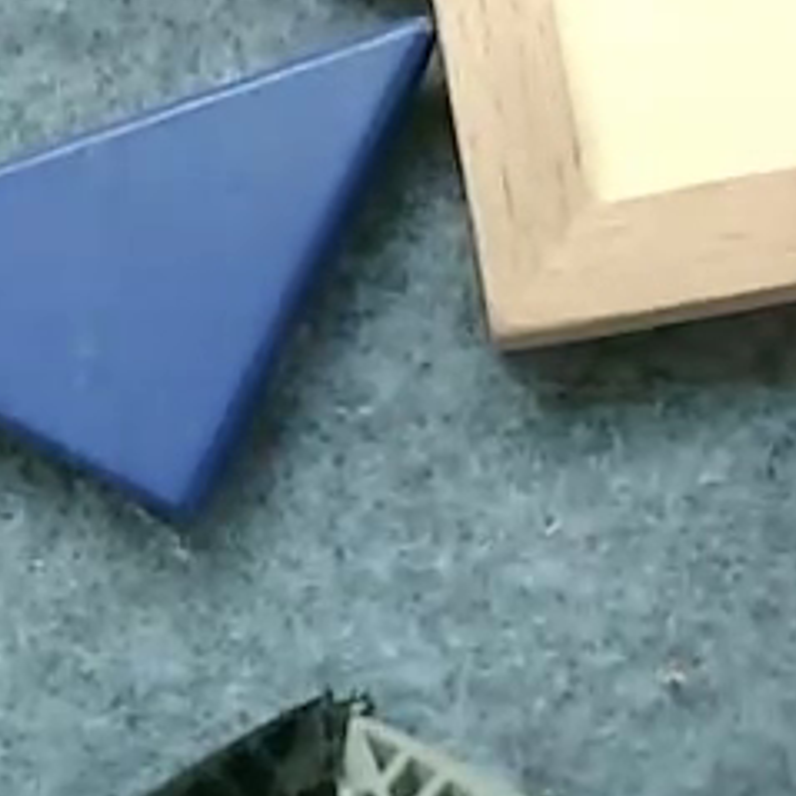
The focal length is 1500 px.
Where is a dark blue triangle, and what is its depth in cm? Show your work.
Location: (101, 288)
Endpoints: (73, 141), (199, 503)
Size in pixels = sqrt((199 - 73)^2 + (503 - 141)^2) = 383 px
Actual size ≈ 3.3 cm
Depth = focal length * actual size / size in pixels = 1500 * 3.3 / 383 = 12.9 cm
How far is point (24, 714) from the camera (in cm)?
13.7
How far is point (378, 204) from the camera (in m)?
0.136
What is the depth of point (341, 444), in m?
0.136
